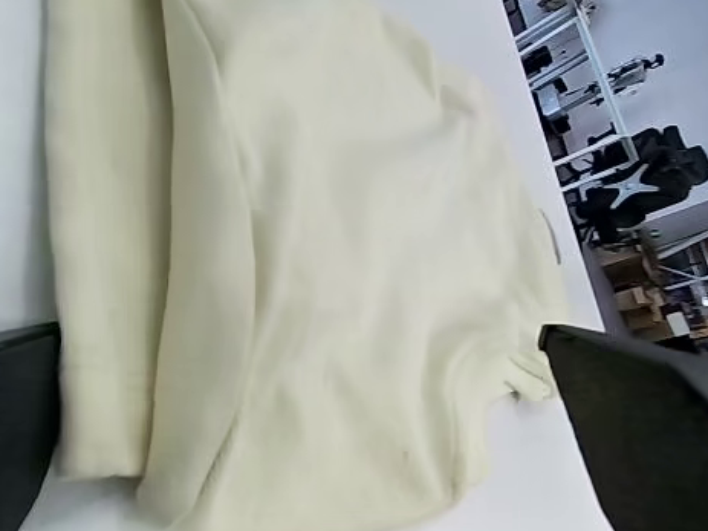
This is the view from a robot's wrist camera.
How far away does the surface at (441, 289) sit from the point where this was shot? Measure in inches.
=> 9.3 inches.
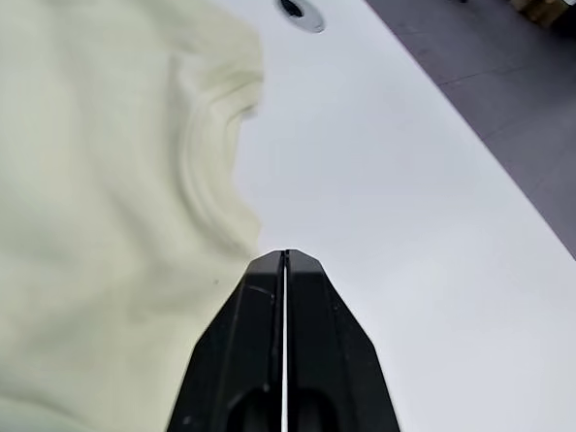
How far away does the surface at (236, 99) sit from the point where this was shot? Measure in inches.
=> 9.4 inches.
